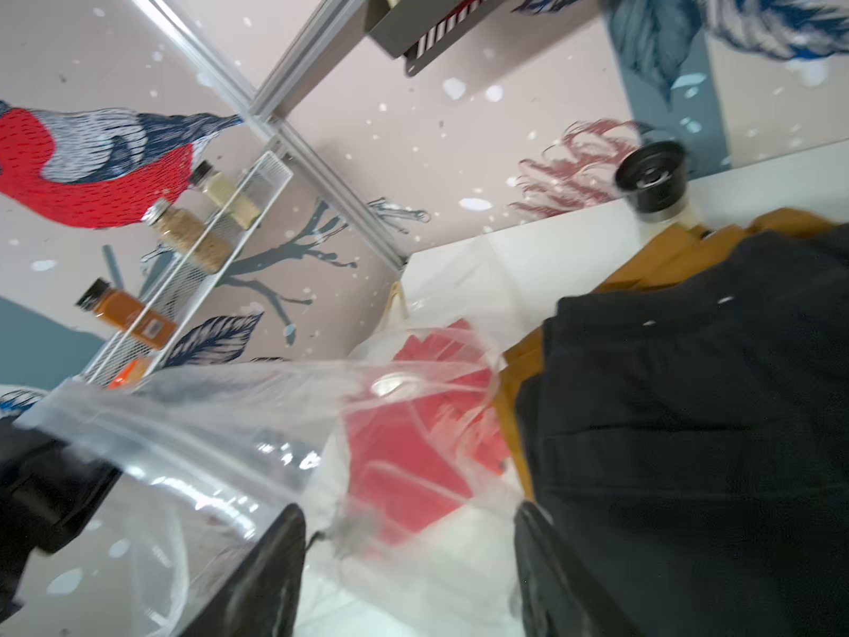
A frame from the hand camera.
Looking at the image, how far left or right of the fingertips is the dark fabric at 716,410? I need it in inches. Roughly is fine. 7 inches right.
How much more forward travel do the fingers need to be level with the dark fabric at 716,410? I need it in inches. Roughly is fine. 4 inches.
